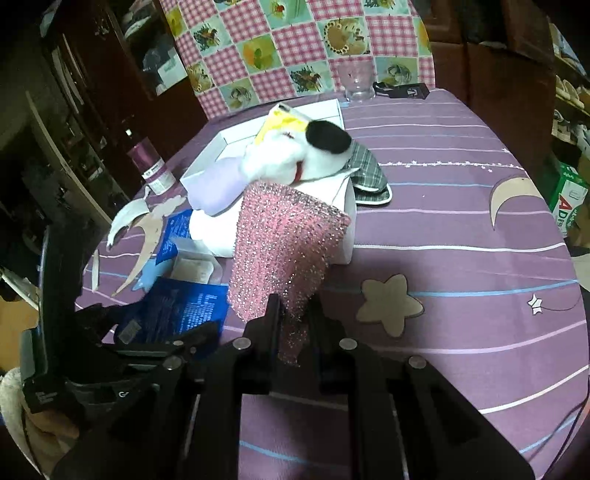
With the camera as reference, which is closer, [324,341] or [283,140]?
[324,341]

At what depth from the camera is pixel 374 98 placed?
43.2cm

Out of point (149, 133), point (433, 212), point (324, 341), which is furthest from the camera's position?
point (149, 133)

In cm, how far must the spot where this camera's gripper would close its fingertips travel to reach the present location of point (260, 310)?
2.1

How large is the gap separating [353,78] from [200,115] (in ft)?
2.029

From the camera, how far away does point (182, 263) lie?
25.0cm

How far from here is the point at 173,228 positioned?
30.5 cm

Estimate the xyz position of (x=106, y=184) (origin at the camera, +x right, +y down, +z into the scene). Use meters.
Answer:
(-2.145, -0.687, 1.901)

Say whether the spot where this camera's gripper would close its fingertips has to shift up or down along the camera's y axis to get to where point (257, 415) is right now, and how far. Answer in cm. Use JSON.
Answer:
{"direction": "down", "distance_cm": 8.1}

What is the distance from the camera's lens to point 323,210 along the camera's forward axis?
0.329ft

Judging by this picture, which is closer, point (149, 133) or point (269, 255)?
point (269, 255)

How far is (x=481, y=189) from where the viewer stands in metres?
0.177

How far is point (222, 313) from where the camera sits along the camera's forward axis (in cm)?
18.6

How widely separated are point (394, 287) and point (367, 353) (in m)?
0.094

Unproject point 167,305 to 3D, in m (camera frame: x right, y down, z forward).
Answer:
(-0.129, 0.064, 0.204)

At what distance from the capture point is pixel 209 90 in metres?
0.613

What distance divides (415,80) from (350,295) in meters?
0.628

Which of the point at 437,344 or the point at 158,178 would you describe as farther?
the point at 158,178

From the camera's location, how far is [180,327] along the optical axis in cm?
18.3

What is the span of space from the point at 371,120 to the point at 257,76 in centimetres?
42.6

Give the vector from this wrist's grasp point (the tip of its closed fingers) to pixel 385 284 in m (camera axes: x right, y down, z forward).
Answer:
(0.068, -0.006, 0.029)

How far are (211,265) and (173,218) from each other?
0.158 meters

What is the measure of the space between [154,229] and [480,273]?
43.9cm

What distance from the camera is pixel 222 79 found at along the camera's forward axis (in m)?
0.570

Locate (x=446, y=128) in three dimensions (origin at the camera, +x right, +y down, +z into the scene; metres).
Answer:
(0.252, -0.187, 0.271)

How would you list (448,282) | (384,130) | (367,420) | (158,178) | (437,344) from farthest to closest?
(158,178), (384,130), (448,282), (437,344), (367,420)

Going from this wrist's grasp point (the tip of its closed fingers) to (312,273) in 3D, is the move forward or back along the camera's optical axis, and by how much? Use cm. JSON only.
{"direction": "back", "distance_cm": 2.5}
